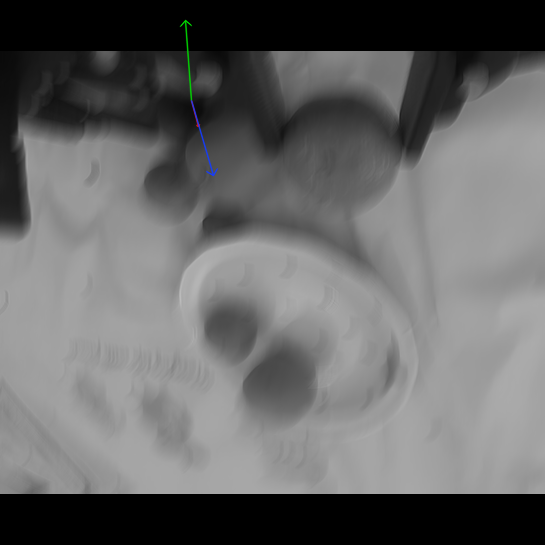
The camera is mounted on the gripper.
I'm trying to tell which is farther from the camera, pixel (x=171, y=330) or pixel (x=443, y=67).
pixel (x=171, y=330)

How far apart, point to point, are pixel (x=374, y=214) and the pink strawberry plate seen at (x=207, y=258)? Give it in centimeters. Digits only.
12.4

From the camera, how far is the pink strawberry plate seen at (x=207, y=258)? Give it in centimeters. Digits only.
25.6

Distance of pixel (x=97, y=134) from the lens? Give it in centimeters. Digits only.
27.0

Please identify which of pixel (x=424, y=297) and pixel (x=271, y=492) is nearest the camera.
pixel (x=424, y=297)

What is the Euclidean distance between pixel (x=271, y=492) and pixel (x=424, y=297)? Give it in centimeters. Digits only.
36.0

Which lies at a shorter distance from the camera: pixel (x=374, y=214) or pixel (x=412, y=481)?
pixel (x=374, y=214)

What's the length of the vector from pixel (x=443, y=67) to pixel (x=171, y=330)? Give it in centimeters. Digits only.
32.6

